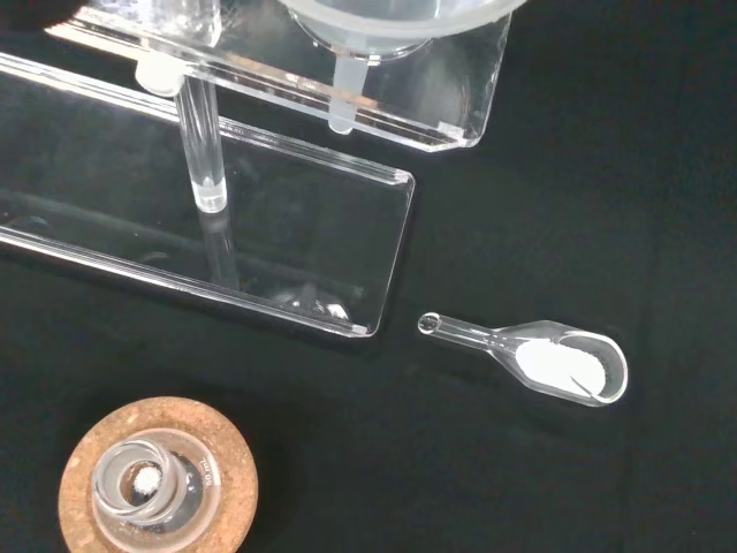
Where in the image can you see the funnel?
[392,22]

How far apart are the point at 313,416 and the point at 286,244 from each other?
0.290ft

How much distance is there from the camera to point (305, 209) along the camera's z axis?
1.206 ft

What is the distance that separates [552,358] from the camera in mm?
354

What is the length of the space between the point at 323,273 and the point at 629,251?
0.169m

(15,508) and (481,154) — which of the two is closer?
(15,508)

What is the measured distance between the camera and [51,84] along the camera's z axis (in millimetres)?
371

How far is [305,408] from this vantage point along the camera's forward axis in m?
0.335

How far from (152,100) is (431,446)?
9.06 inches

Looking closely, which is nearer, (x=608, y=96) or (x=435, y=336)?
(x=435, y=336)

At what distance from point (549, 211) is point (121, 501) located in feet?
0.857

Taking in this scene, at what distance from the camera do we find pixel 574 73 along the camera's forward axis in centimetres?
42.1

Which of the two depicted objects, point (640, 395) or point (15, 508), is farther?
point (640, 395)

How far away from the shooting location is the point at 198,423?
0.298 m

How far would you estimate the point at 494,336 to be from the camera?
0.354 meters

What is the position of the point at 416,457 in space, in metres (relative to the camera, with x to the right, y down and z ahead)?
(0.021, 0.086, 0.334)

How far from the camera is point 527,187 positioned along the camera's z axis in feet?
1.285

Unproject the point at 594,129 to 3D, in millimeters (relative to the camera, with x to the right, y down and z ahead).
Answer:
(129, -86, 410)
